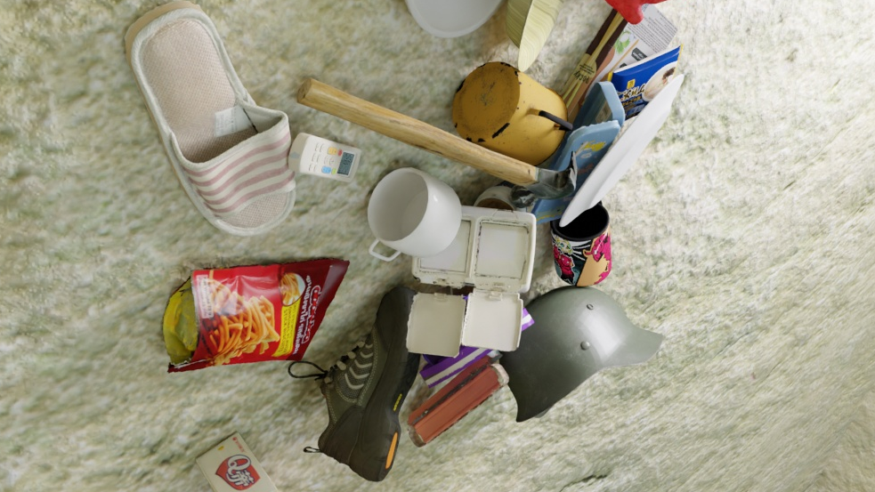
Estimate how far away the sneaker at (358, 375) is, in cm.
102.6
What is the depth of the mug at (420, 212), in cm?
92.9
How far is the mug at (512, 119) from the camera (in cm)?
91.9
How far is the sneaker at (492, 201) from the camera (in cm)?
108.2
